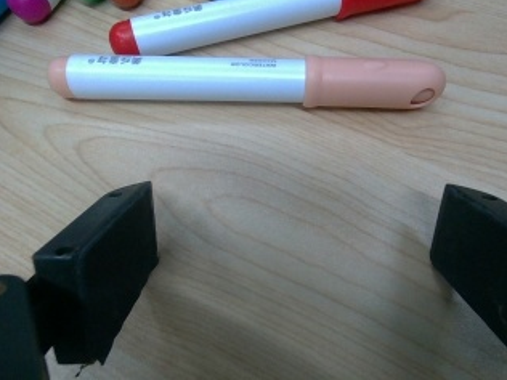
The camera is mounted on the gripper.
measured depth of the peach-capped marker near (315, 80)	11.4 cm
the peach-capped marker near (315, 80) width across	1.4 cm
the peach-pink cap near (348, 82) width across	1.5 cm
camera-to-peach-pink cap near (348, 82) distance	11.4 cm
